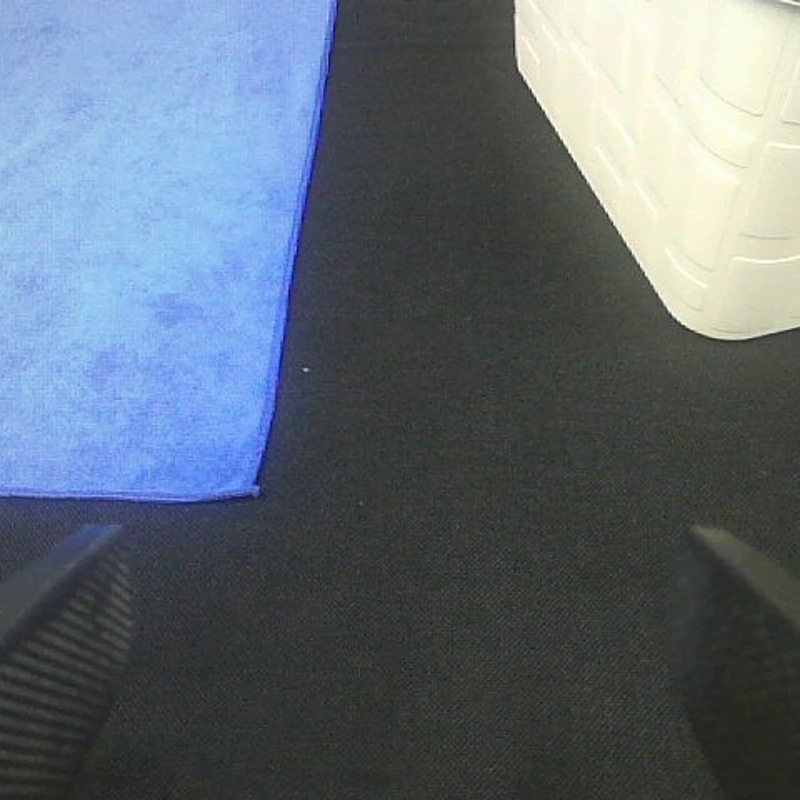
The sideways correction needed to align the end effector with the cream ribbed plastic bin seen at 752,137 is 13.5 centimetres right.
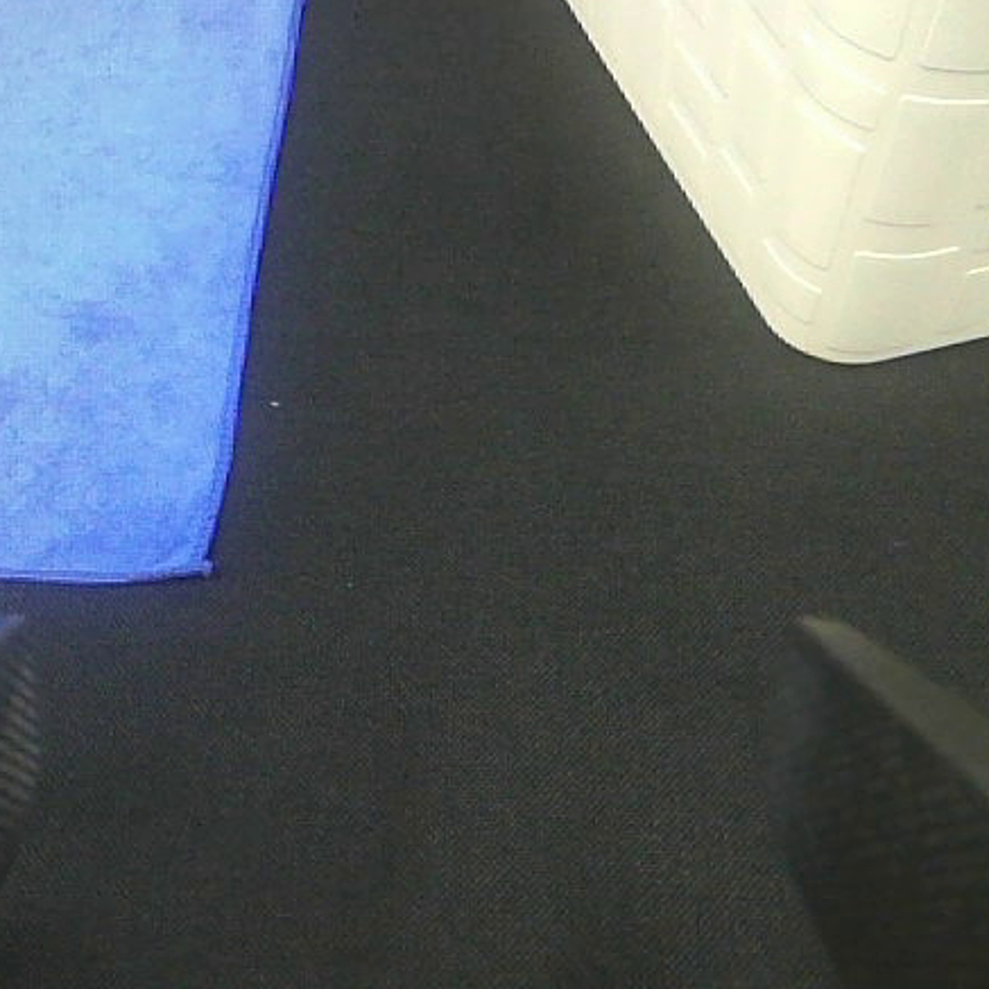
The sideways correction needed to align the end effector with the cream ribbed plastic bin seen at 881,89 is 13.5 centimetres right.
